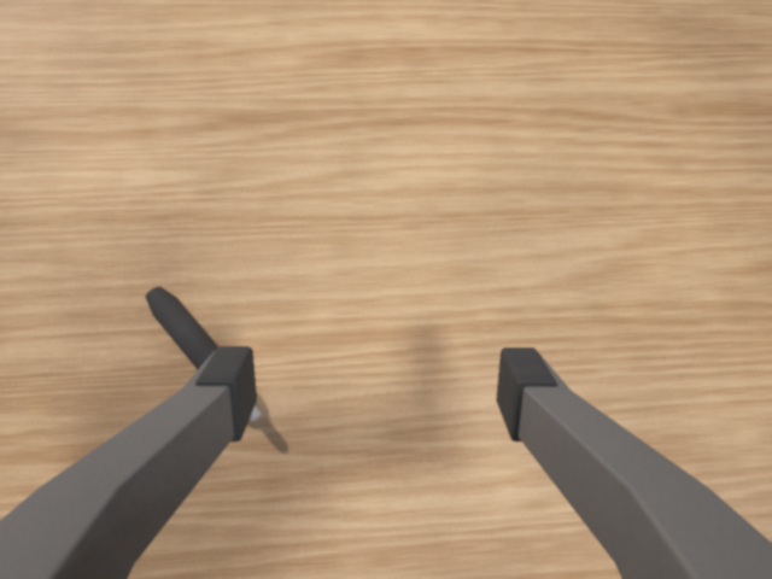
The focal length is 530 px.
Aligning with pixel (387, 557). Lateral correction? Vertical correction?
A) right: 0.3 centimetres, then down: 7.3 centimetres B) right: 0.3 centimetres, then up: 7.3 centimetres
A

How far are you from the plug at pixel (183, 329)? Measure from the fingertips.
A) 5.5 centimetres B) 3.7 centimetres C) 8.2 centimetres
C

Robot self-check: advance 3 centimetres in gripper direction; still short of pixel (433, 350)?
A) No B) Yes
B

